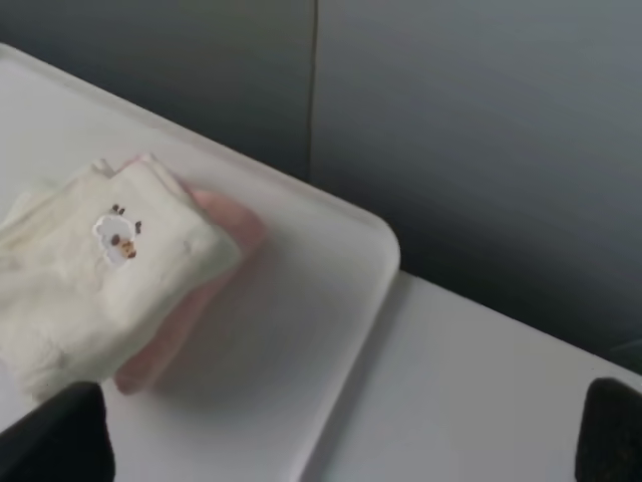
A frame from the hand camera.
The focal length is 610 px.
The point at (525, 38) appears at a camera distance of 33.9 cm.
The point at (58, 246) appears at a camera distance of 38.4 cm.
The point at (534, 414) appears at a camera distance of 42.8 cm.
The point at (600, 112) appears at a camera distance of 35.7 cm.
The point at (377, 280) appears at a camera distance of 44.9 cm.
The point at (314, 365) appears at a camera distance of 42.7 cm.
